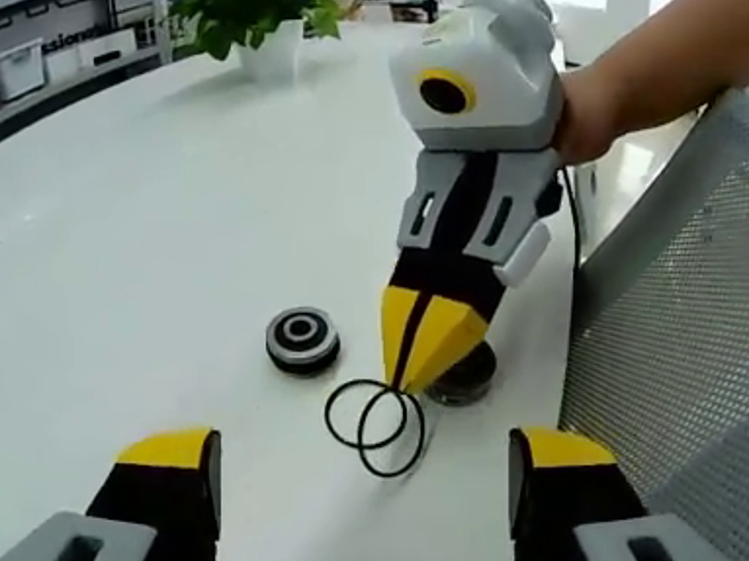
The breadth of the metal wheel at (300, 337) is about 4.2 centimeters.
